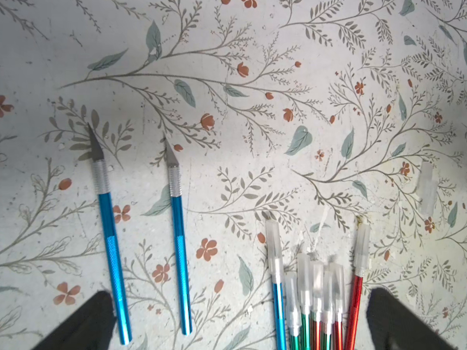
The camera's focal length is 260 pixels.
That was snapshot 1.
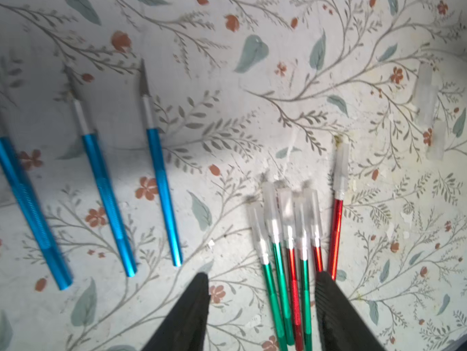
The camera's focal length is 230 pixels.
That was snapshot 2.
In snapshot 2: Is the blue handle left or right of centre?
Left.

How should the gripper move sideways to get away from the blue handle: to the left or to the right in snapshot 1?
Right.

